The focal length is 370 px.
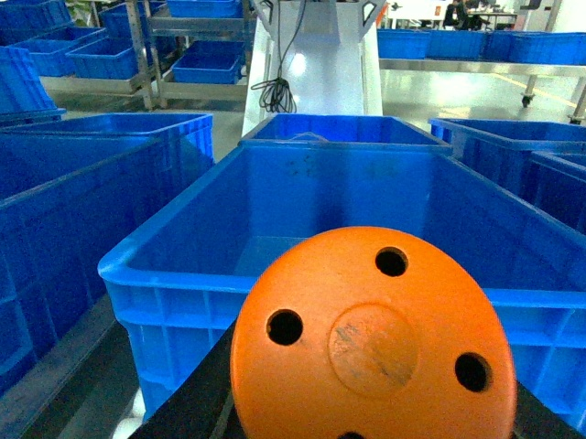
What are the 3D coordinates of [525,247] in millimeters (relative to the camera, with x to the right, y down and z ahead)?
(197, 17, 320)

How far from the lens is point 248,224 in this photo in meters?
0.608

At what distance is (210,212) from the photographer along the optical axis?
38.5 cm

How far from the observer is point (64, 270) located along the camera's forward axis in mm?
375

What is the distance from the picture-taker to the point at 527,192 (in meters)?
0.599

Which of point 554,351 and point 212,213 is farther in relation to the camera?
point 212,213

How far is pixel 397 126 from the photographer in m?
0.925

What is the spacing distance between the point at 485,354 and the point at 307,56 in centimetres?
128.3

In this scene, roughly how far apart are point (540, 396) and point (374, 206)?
407 millimetres

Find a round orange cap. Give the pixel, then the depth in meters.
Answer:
(372,338), 0.068 meters

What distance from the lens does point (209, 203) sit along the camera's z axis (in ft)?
1.249

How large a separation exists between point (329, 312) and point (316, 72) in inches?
49.99

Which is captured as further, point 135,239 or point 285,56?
point 285,56

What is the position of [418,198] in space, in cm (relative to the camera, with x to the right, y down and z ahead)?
(19.3, -4.8, 59.5)

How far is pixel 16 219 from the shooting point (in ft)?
1.014

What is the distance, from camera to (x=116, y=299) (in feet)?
0.674

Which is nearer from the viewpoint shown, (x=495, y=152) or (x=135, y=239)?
(x=135, y=239)

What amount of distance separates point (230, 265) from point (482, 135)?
1.750ft
